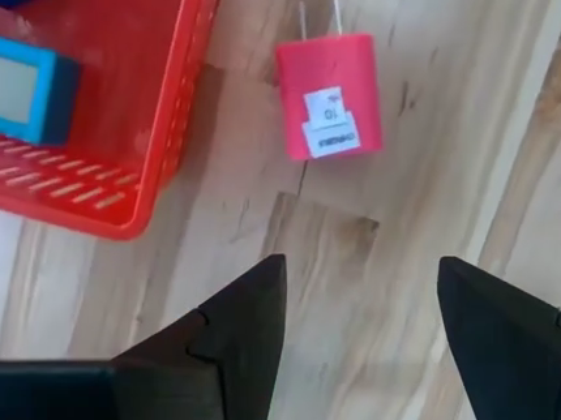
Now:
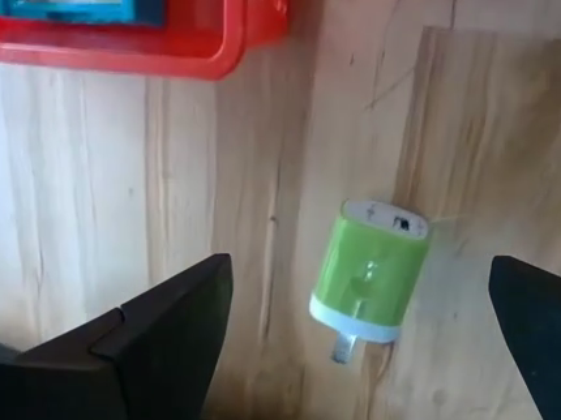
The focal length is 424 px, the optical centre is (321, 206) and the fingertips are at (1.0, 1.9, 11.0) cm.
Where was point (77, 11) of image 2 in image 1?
out of view
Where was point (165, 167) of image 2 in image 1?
[37, 262]
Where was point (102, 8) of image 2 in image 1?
[5, 123]
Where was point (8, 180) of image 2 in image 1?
out of view
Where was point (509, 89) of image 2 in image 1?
[332, 245]
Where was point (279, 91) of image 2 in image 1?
[161, 216]
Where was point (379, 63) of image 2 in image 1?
[244, 210]
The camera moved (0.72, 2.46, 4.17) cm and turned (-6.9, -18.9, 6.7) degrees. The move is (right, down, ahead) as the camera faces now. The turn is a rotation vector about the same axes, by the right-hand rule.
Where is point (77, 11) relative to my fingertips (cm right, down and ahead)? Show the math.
In image 1: out of view, so can't triangulate
Depth by eye ≈ 13.9 cm
Right of the camera = (x − centre x) × depth / focal length = (77 − 321) × 13.9 / 424 = -8.0 cm
Down from the camera = (y − centre y) × depth / focal length = (11 − 206) × 13.9 / 424 = -6.4 cm
Offset = (right, down, depth) − fingertips = (-8.0, -6.4, 13.9) − (1.0, 1.9, 11.0) = (-9.0, -8.3, 2.9) cm
Between the fingers? no
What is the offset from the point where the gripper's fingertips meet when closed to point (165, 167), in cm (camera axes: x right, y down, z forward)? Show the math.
In image 1: (37, 262)
Lens distortion: small
Corrected for the turn = (37, 262) rotated by (6.9, 18.9, -6.7) degrees = (214, 227)
Parallax in y = 227 − 167 = 60 px
Pixels from centre = 227 − 206 = 21 px
Depth = (focal length × move down − pixels from centre × move ahead) / parallax = (424 × 2.46 − 21 × 4.17) / 60 = (1043.04 − 87.57) / 60 = 955.47 / 60 = 15.9 cm
Right of the camera = (x − centre x) × depth / focal length = (165 − 321) × 15.9 / 424 = -5.9 cm
Down from the camera = (y − centre y) × depth / focal length = (167 − 206) × 15.9 / 424 = -1.5 cm
Offset = (right, down, depth) − fingertips = (-5.9, -1.5, 15.9) − (1.0, 1.9, 11.0) = (-6.9, -3.4, 4.9) cm
Between the fingers? no
